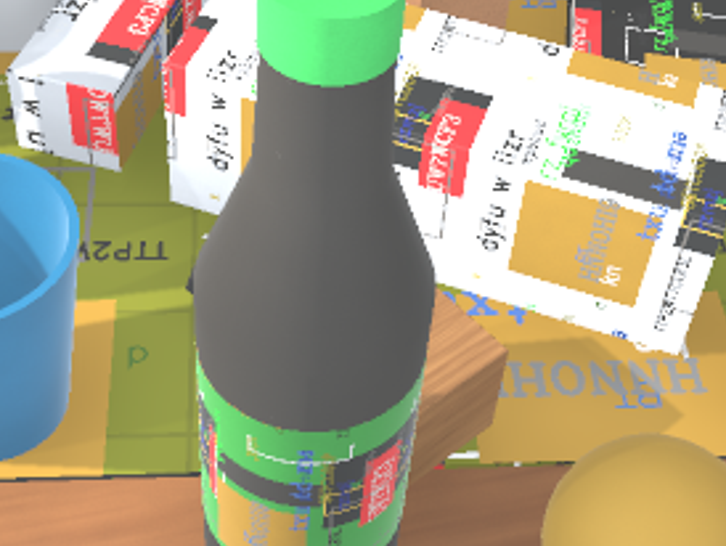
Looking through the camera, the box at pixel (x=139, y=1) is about 55.0 centimetres away.
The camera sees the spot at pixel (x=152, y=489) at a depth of 45.3 centimetres.
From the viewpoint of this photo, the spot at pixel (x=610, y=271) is 47.9 centimetres away.
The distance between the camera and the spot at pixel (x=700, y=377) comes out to 49.3 centimetres.
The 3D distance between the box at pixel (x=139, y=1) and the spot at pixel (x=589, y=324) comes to 22.3 centimetres.
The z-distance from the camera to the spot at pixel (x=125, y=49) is 53.0 centimetres.
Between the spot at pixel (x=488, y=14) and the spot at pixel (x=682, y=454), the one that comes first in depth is the spot at pixel (x=682, y=454).
